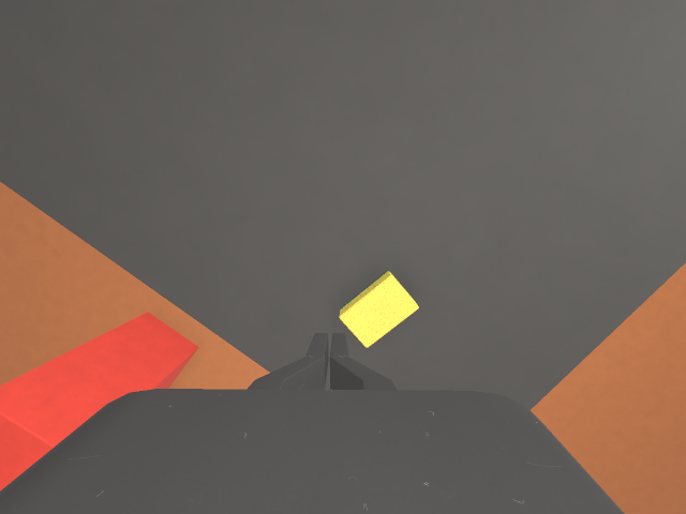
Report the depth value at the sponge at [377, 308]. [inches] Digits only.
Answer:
16.4
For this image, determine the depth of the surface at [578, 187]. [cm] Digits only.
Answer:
41.4
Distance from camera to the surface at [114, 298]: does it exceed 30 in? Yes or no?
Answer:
yes
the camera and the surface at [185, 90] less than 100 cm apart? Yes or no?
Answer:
yes
